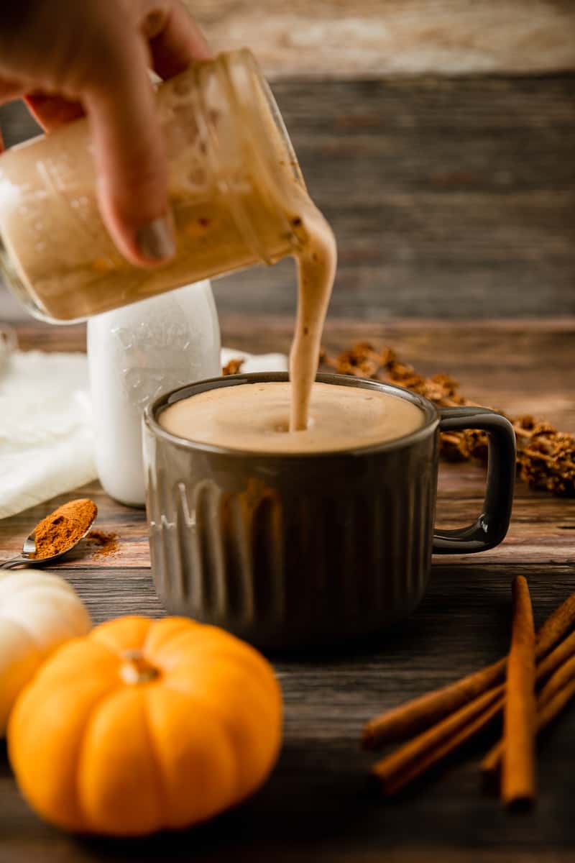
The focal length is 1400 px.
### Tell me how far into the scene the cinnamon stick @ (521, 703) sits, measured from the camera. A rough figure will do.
17 inches.

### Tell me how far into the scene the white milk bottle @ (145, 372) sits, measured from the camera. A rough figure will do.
23 inches.

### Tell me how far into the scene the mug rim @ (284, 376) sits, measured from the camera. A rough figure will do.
21 inches.

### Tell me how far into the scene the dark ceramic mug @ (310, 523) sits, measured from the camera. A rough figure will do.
18 inches.

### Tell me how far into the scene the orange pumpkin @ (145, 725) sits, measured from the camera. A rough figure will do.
15 inches.

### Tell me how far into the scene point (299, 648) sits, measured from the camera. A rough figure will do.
18 inches.

